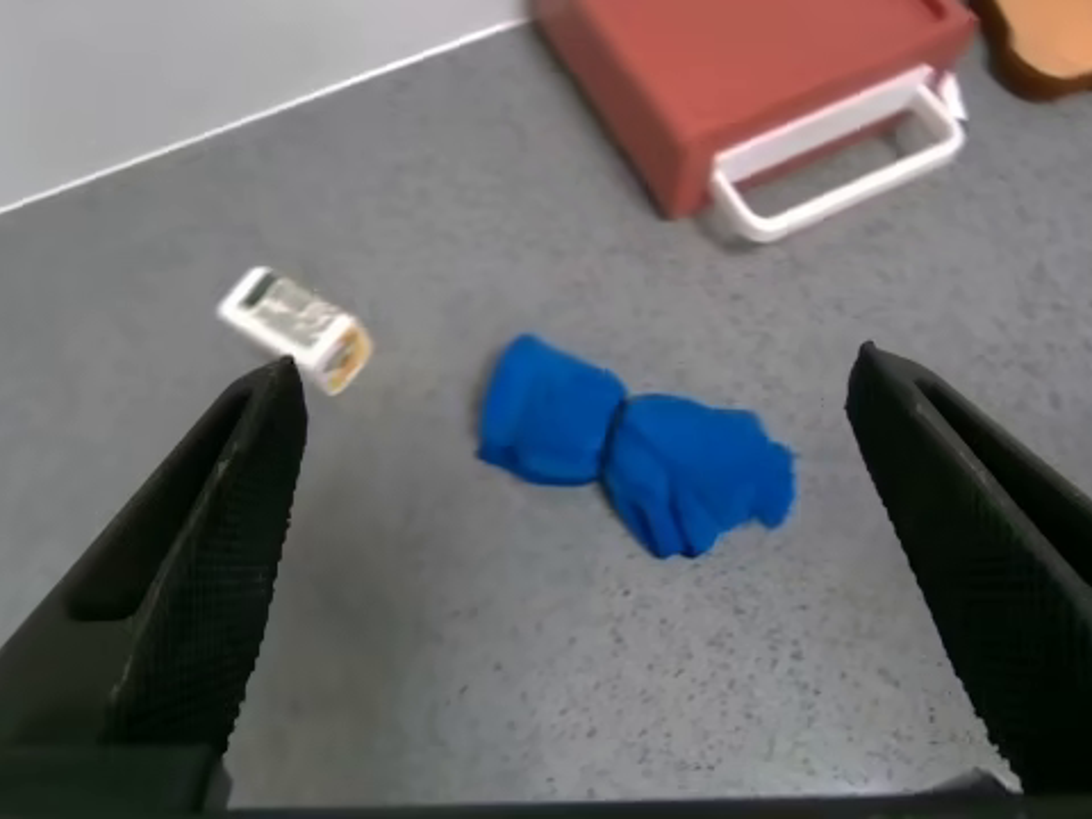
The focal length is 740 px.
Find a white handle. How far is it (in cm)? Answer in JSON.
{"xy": [904, 94], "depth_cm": 44.7}
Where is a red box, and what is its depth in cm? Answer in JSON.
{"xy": [701, 71], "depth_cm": 43.1}
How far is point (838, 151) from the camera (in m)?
0.489
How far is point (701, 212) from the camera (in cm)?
48.1
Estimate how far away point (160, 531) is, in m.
0.082
